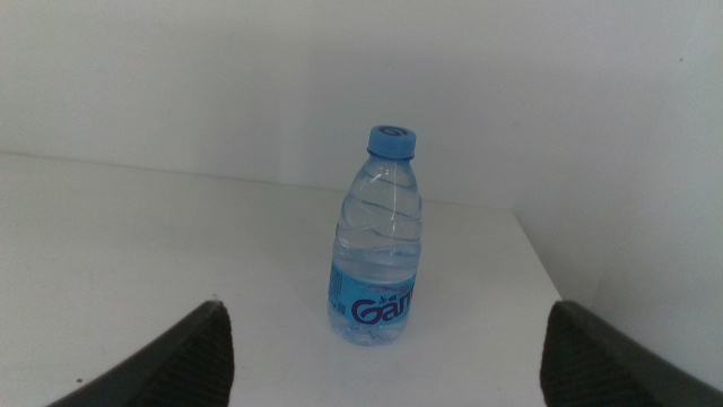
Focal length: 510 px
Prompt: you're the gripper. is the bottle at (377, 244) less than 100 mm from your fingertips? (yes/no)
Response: no

